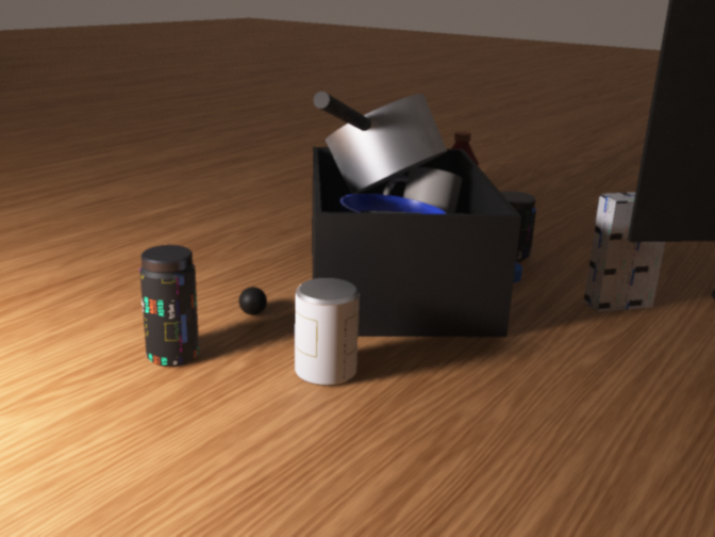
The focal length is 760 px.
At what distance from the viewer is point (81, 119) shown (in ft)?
7.62

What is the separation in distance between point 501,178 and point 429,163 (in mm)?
545

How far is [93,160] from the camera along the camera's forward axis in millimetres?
1857

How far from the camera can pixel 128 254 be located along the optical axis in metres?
1.27

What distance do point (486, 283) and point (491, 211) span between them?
0.14 m

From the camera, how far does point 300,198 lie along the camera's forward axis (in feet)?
5.27

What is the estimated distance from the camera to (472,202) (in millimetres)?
1209

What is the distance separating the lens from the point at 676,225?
1.05 meters

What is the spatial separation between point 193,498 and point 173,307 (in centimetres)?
26.0

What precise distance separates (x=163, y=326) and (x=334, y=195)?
513 mm

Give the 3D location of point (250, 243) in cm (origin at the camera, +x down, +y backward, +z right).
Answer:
(-4.4, -133.9, -18.9)

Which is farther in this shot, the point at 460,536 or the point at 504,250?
the point at 504,250

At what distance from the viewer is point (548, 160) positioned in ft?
6.58

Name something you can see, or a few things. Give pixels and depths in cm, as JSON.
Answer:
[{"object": "pot", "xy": [381, 140], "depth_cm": 112.5}, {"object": "ball", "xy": [252, 300], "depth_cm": 104.2}, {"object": "can", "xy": [327, 330], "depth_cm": 86.1}, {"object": "jar", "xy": [169, 305], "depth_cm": 88.5}]

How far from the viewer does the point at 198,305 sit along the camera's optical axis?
1090 millimetres

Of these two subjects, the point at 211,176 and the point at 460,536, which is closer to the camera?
the point at 460,536

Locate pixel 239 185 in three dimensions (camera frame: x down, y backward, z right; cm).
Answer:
(-18.3, -168.4, -26.1)

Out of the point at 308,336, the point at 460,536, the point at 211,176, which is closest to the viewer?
the point at 460,536
